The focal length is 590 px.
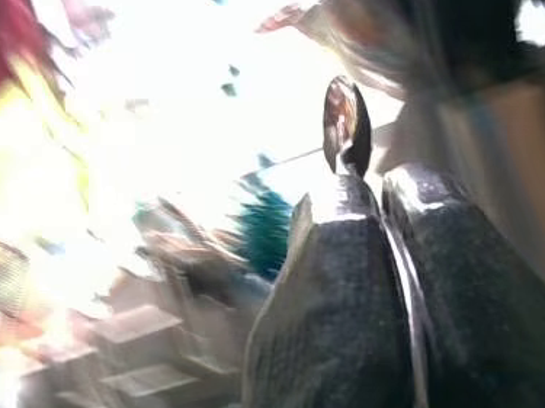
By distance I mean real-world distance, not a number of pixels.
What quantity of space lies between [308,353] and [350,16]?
40.3 cm

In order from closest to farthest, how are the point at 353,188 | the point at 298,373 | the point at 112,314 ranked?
the point at 298,373
the point at 353,188
the point at 112,314

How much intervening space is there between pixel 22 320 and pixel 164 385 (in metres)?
0.203

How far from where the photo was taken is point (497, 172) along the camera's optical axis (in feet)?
1.107

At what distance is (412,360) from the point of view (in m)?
0.060

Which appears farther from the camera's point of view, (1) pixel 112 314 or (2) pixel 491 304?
(1) pixel 112 314

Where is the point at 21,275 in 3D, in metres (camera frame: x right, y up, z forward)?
(-0.282, -0.080, 0.667)

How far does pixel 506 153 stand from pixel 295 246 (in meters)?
0.295

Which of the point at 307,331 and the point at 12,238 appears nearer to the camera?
the point at 307,331

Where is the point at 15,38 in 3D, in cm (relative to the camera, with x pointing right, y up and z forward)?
(-27.5, 17.8, 63.6)

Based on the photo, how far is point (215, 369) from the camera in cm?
58.1

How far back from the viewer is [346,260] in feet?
0.210

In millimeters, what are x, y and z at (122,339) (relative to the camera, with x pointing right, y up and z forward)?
(-160, -144, 626)

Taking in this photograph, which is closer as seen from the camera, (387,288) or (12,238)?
(387,288)

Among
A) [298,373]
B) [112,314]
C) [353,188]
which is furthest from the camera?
[112,314]

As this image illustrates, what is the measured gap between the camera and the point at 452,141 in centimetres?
36.5

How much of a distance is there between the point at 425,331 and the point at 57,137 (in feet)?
2.069

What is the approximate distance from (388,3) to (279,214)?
172 millimetres

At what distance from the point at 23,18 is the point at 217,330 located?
39.1 cm

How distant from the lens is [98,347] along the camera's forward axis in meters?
0.603

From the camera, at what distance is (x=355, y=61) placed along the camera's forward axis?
0.455 metres

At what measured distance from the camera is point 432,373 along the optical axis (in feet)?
0.193

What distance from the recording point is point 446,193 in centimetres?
7.6
